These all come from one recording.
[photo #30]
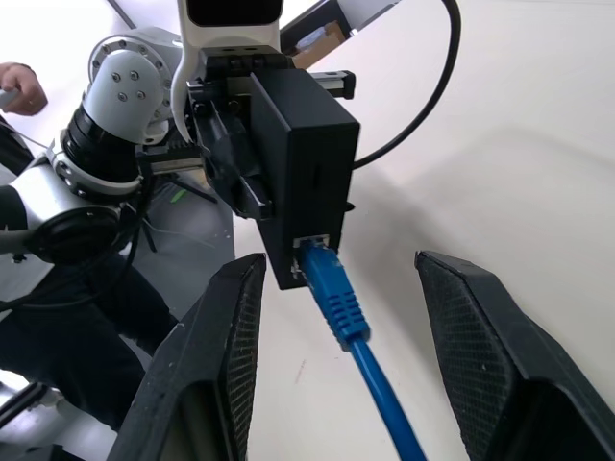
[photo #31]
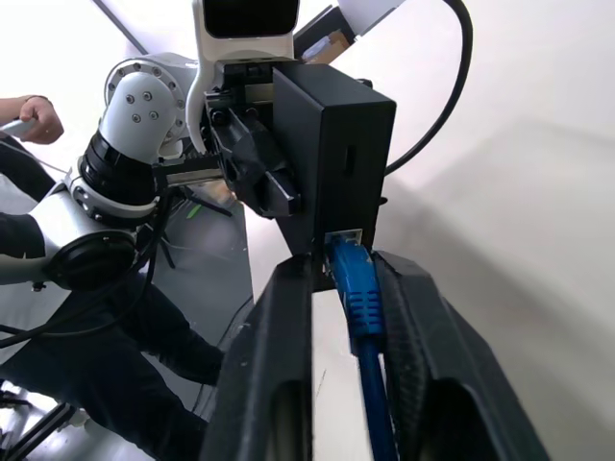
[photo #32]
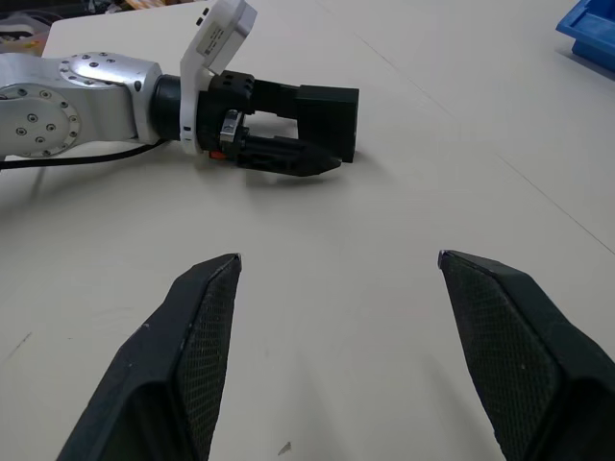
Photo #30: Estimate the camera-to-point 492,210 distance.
23.7 centimeters.

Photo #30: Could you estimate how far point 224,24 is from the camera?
15.6 centimeters.

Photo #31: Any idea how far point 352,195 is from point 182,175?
11.0 centimeters.

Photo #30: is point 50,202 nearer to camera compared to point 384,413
No.

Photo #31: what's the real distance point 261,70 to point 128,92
11.4 centimeters.

